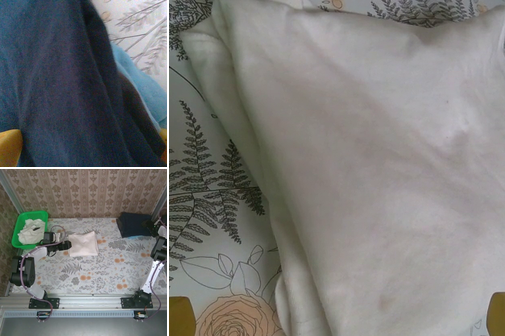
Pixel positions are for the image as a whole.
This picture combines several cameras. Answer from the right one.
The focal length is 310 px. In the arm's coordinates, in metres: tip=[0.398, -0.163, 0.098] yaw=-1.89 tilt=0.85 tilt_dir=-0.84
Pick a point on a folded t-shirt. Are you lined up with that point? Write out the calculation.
Folded t-shirt: pixel (380, 177)
Where the gripper would land if lowered vertically: (263, 296)
Error right in the image ≈ 0.051 m
Error up in the image ≈ 0.060 m
Image right, in the arm's axes = (cos(yaw), sin(yaw)) = (cos(-1.89), sin(-1.89)) = (-0.314, -0.949)
Image up, in the arm's axes = (-sin(yaw), cos(yaw)) = (0.949, -0.314)
Move = error right × image right + error up × image up = 0.051 × (-0.314, -0.949) + 0.060 × (0.949, -0.314) = (0.041, -0.067) m
Target = tip + move = (0.398, -0.163) + (0.041, -0.067) = (0.439, -0.230) m
Length of the move = √(0.041² + (-0.067)²) = 0.079 m
Lined up (within 0.02 m)? 0.079 ≥ 0.02, so no
